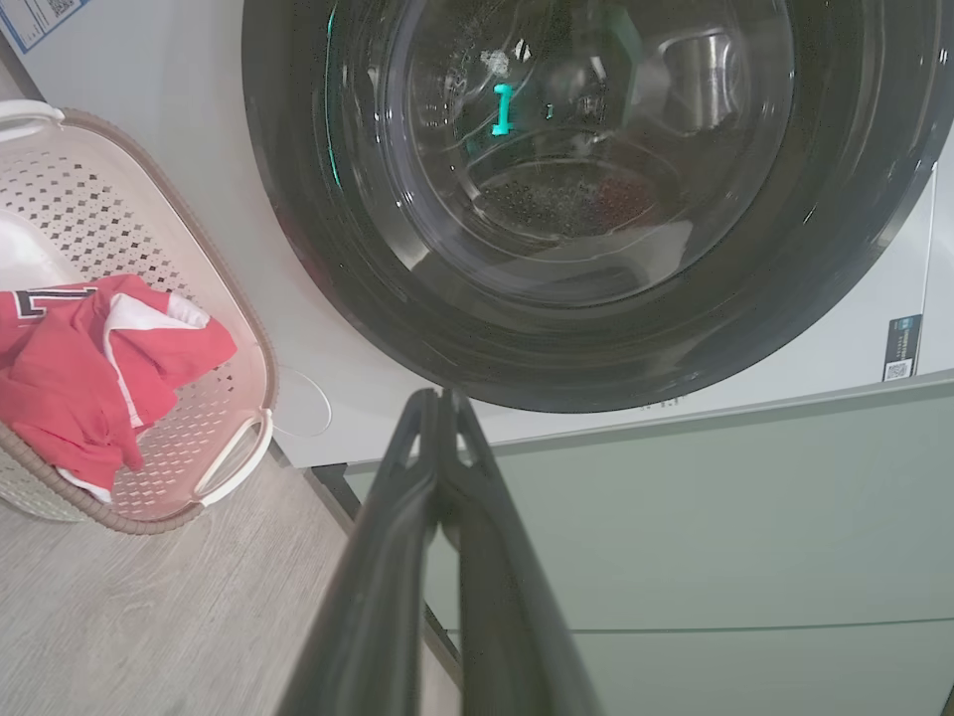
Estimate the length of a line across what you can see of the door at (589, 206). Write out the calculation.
Physical size ≈ 49.1 cm
Endpoints: (274, 206), (912, 206)
Size in the image = 912 - 274 = 638 px
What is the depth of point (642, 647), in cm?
82.3
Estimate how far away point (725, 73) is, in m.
0.349
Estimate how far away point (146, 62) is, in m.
0.419
